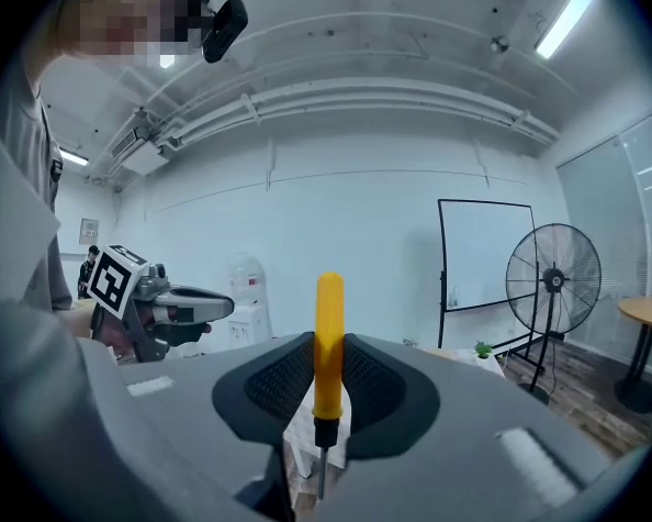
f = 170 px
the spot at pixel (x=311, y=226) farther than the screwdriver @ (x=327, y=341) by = 1.3 m
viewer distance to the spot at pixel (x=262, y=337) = 1.3 m
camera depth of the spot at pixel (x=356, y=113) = 1.3 m
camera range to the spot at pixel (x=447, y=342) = 1.2 m
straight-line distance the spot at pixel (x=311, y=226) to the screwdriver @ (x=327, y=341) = 1.4 m
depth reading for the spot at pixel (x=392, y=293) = 1.3 m
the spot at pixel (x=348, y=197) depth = 1.4 m
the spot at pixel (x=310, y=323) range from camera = 1.4 m
